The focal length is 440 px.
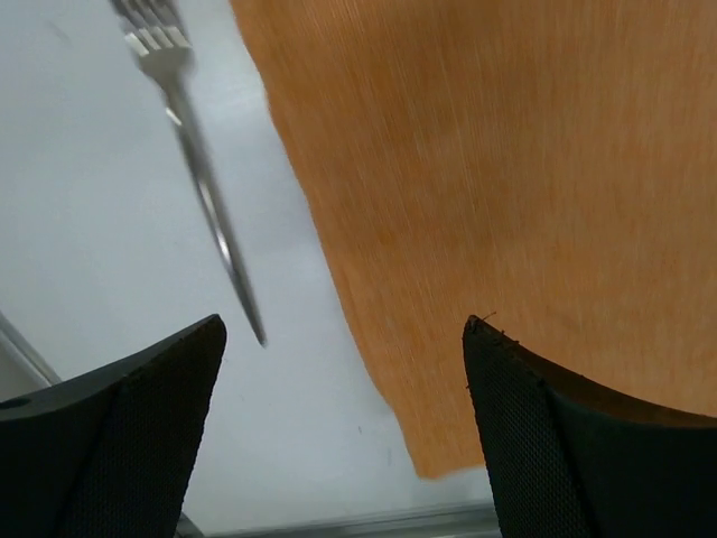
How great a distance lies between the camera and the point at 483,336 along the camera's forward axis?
125 mm

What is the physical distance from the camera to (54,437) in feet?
0.22

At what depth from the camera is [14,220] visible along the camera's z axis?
25.5 cm

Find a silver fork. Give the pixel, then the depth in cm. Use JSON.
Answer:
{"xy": [203, 185], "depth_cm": 23.5}

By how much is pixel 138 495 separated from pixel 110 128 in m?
0.19

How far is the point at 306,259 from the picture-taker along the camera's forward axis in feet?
0.84

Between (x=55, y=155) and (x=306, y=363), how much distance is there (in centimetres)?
18.9

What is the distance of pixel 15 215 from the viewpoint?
25.3 cm

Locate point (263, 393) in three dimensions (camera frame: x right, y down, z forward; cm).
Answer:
(-6.8, 8.7, 31.7)

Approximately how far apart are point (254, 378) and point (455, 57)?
0.24 metres

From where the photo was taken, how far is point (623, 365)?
26.6 centimetres

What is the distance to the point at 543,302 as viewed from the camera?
9.72 inches

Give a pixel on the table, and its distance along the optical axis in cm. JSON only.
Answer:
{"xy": [91, 224], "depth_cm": 25.3}

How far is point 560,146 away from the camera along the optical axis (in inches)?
7.94

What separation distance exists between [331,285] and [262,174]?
0.248ft

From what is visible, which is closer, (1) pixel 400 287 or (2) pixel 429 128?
(2) pixel 429 128

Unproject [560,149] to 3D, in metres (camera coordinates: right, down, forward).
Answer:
(0.094, -0.057, 0.202)

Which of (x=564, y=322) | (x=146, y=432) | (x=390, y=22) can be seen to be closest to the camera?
(x=146, y=432)
